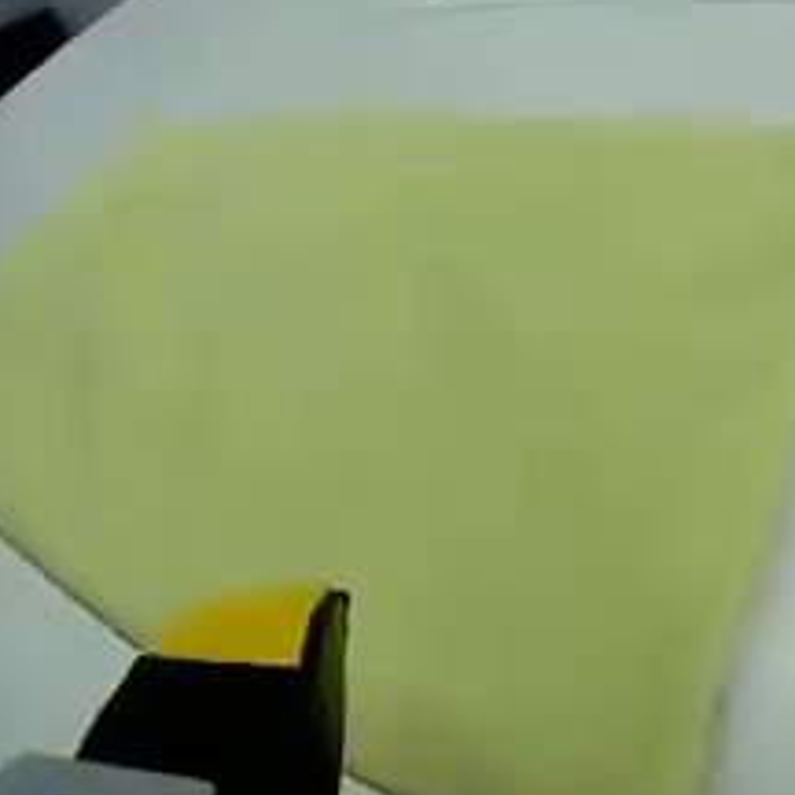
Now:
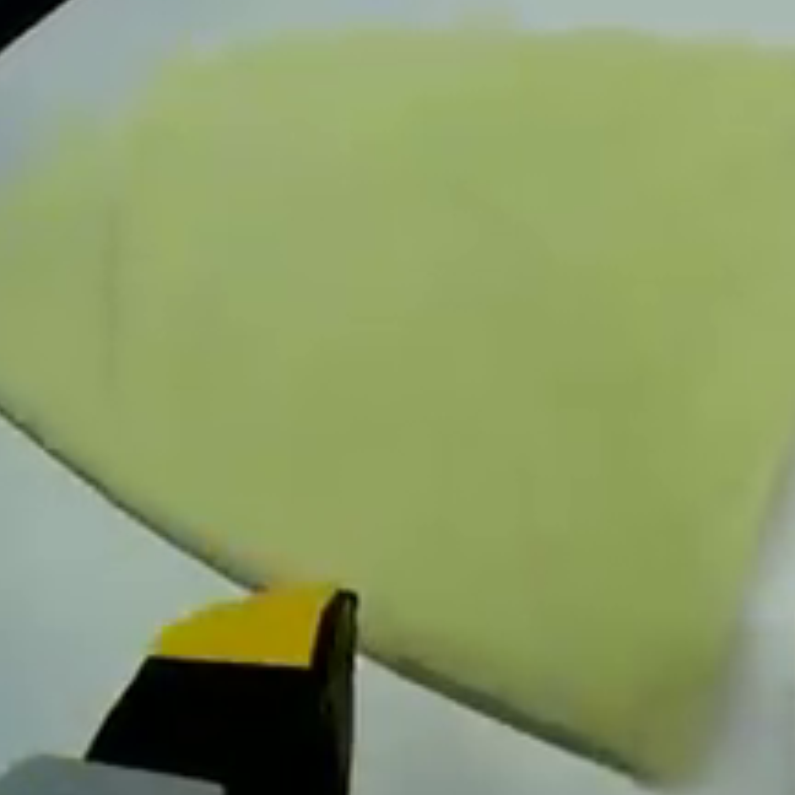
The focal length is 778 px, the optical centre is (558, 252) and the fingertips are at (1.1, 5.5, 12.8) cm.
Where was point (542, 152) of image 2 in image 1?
[512, 245]
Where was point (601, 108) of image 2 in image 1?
[571, 195]
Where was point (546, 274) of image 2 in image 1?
[516, 375]
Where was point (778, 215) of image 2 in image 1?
[751, 310]
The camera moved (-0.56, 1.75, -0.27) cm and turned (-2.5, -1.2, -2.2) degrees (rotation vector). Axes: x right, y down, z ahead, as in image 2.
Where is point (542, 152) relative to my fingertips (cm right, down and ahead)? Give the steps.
Same point in image 1: (512, 245)
Lens distortion: small
With the camera's turn undone = (512, 245) rotated by (2.5, 1.2, 2.2) degrees = (529, 210)
Shift in y = 210 − 152 = 58 px
Pixels from centre = 210 − 252 = -42 px
Depth = (focal length × move down − pixels from centre × move ahead) / shift = (778 × 1.75 − (-42) × (-0.27)) / 58 = (1361.5 − 11.34) / 58 = 1350.16 / 58 = 23.3 cm
Right of the camera = (x − centre x) × depth / focal length = (542 − 558) × 23.3 / 778 = -0.5 cm
Down from the camera = (y − centre y) × depth / focal length = (152 − 252) × 23.3 / 778 = -3.0 cm
Offset = (right, down, depth) − fingertips = (-0.5, -3.0, 23.3) − (1.1, 5.5, 12.8) = (-1.6, -8.5, 10.5) cm
Is that point where the fingertips would close? no
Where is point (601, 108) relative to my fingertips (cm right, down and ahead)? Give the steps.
Same point in image 1: (571, 195)
Lens distortion: small
With the camera's turn undone = (571, 195) rotated by (2.5, 1.2, 2.2) degrees = (590, 162)
Shift in y = 162 − 108 = 54 px
Pixels from centre = 162 − 252 = -90 px
Depth = (focal length × move down − pixels from centre × move ahead) / shift = (778 × 1.75 − (-90) × (-0.27)) / 54 = (1361.5 − 24.3) / 54 = 1337.2 / 54 = 24.8 cm
Right of the camera = (x − centre x) × depth / focal length = (601 − 558) × 24.8 / 778 = 1.4 cm
Down from the camera = (y − centre y) × depth / focal length = (108 − 252) × 24.8 / 778 = -4.6 cm
Offset = (right, down, depth) − fingertips = (1.4, -4.6, 24.8) − (1.1, 5.5, 12.8) = (0.3, -10.1, 12.0) cm
Is that point where the fingertips would close? no
